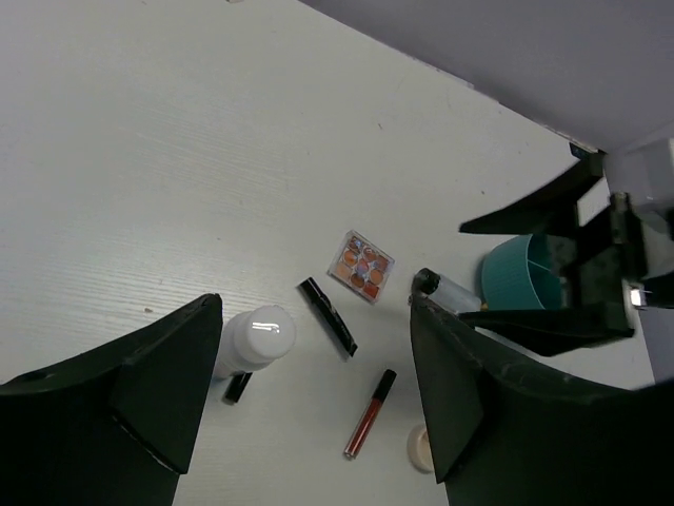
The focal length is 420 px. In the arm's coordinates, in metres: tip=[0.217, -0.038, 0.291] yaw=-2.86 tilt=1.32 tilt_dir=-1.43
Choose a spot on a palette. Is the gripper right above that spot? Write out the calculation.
Palette: at (361, 266)
Where the gripper would land: (177, 379)
Offset right in the picture ≈ 0.196 m
Offset up in the picture ≈ 0.143 m
Picture right, in the arm's axes = (cos(yaw), sin(yaw)) = (cos(-2.86), sin(-2.86)) = (-0.961, -0.278)
Picture up, in the arm's axes = (-sin(yaw), cos(yaw)) = (0.278, -0.961)
Move = offset right × picture right + offset up × picture up = 0.196 × (-0.961, -0.278) + 0.143 × (0.278, -0.961) = (-0.149, -0.192) m
New position = tip + move = (0.217, -0.038) + (-0.149, -0.192) = (0.068, -0.230) m
Length of the move = √((-0.149)² + (-0.192)²) = 0.243 m
Lined up (within 0.02 m)? 0.243 ≥ 0.02, so no
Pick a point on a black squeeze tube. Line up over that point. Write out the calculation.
Black squeeze tube: at (310, 289)
Where the gripper would land: (177, 379)
Offset right in the picture ≈ 0.124 m
Offset up in the picture ≈ 0.101 m
Picture right, in the arm's axes = (cos(yaw), sin(yaw)) = (cos(-2.86), sin(-2.86)) = (-0.961, -0.278)
Picture up, in the arm's axes = (-sin(yaw), cos(yaw)) = (0.278, -0.961)
Move = offset right × picture right + offset up × picture up = 0.124 × (-0.961, -0.278) + 0.101 × (0.278, -0.961) = (-0.091, -0.132) m
New position = tip + move = (0.217, -0.038) + (-0.091, -0.132) = (0.126, -0.170) m
Length of the move = √((-0.091)² + (-0.132)²) = 0.160 m
Lined up already (within 0.02 m)? 0.160 ≥ 0.02, so no
